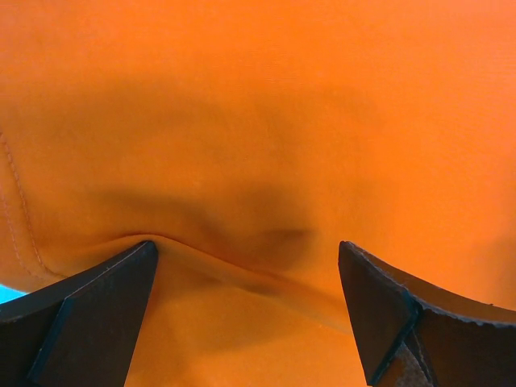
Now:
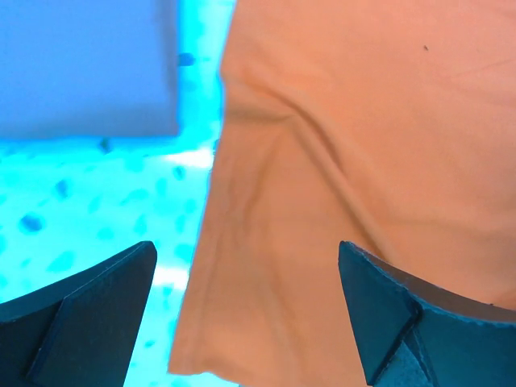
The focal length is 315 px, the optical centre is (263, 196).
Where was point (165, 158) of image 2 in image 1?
out of view
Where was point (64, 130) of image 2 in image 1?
out of view
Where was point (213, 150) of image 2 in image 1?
out of view
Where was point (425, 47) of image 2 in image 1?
out of view
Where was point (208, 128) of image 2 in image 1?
out of view
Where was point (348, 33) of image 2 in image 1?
out of view
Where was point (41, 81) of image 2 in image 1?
out of view
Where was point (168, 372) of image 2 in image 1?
out of view
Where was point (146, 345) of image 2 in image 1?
out of view
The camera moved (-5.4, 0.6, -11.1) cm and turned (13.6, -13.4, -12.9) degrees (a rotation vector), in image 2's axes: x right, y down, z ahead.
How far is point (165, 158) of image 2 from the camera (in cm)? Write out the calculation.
Match in image 1: out of view, so can't triangulate
Depth by eye ≈ 25.9 cm
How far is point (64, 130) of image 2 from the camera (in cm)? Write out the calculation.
Match in image 1: out of view, so can't triangulate
Depth by eye ≈ 19.4 cm
